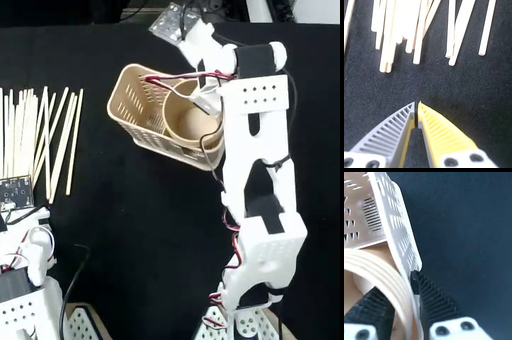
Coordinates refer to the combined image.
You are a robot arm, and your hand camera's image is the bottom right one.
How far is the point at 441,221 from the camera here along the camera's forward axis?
28.6 centimetres

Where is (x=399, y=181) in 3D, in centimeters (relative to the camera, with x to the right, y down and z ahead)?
(-4.5, -11.8, 25.0)

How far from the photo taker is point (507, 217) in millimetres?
334

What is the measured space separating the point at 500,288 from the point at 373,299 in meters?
0.325

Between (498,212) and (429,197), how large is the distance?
14.7 centimetres

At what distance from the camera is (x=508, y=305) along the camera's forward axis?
372 mm

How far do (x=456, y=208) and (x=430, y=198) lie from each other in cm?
5.3

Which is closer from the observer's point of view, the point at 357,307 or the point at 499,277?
the point at 357,307

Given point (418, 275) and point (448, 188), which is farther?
point (448, 188)

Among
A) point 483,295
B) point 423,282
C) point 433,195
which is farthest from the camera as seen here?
point 483,295

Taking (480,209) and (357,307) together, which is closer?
(357,307)

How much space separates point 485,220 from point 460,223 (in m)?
0.055

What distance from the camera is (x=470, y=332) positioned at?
0.078m

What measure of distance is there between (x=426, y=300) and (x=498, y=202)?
29.3 cm

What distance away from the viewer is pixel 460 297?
32.5 centimetres

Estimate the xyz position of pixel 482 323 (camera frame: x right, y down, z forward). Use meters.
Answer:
(0.116, 0.145, 0.355)

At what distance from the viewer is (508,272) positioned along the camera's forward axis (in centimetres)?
35.7

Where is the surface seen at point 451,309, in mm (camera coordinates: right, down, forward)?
(13, 30, 92)

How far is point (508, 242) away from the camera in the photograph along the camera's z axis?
344mm

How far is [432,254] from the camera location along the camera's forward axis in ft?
0.947

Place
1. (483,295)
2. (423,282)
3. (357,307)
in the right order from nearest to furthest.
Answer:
1. (357,307)
2. (423,282)
3. (483,295)

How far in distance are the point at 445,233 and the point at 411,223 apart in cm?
6.5

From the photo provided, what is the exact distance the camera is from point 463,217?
300mm
